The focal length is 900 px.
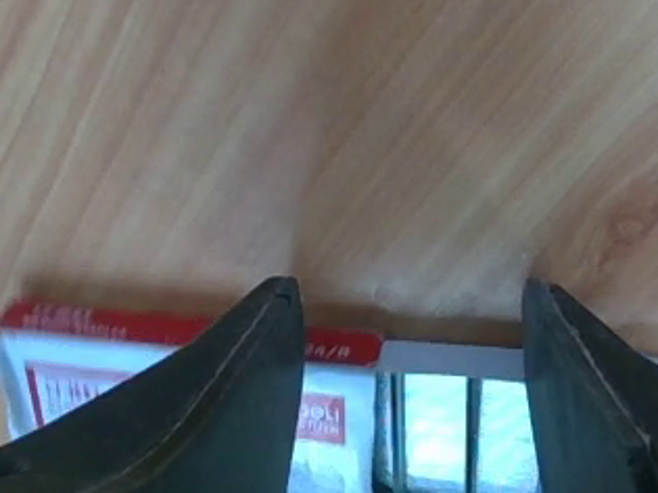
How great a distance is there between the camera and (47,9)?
145 mm

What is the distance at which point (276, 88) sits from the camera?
0.142 metres

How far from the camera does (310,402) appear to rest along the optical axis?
6.05 inches

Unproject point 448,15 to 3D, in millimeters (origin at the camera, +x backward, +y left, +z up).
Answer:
(-130, -18, 34)

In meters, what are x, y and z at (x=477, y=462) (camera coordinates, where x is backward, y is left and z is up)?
(-0.158, -0.026, -0.038)

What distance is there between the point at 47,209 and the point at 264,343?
6.4 cm

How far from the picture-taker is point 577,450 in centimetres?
10.8

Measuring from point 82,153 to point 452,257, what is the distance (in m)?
0.065

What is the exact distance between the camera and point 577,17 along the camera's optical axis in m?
0.126

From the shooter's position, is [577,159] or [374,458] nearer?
[577,159]

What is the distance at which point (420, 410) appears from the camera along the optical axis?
15.5cm

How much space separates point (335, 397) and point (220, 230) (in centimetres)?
3.4

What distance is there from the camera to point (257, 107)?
14.4cm

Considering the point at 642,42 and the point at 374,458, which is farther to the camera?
the point at 374,458

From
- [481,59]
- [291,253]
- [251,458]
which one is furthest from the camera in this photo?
[291,253]

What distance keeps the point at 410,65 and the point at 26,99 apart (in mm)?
65

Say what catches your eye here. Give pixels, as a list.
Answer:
- cardboard box (80, 391)

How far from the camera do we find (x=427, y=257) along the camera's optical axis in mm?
150
